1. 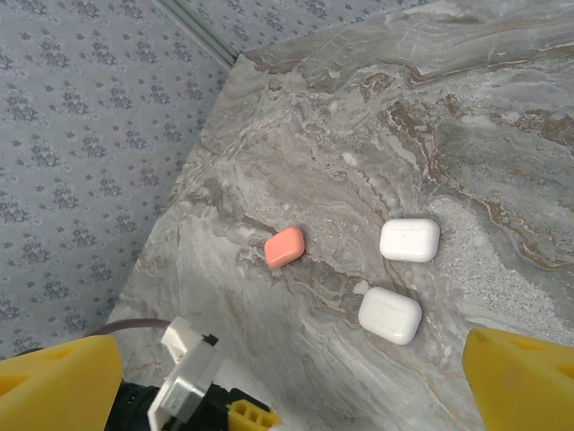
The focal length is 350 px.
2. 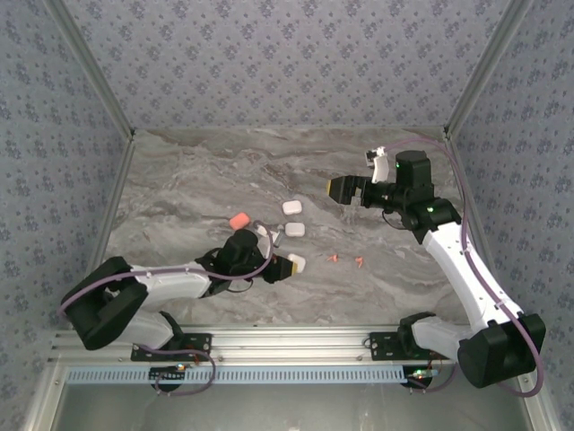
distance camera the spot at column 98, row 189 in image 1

28.6 inches

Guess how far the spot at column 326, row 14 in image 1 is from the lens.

24.5 inches

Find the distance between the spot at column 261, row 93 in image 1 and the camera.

27.1 inches

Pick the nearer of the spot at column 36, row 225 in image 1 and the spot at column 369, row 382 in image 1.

the spot at column 369, row 382 in image 1

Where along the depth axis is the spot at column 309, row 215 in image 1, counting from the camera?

18.8 inches

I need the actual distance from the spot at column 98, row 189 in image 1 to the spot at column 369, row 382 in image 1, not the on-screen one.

25.5 inches

